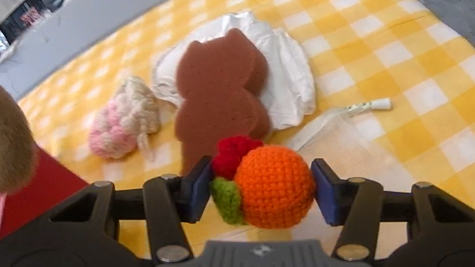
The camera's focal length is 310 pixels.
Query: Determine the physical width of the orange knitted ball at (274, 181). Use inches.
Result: 1.2 inches
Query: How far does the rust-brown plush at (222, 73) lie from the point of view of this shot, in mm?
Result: 241 millimeters
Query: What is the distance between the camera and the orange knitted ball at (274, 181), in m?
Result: 0.118 meters
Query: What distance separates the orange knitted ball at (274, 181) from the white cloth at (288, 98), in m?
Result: 0.137 meters
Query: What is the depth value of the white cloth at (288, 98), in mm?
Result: 250 millimeters
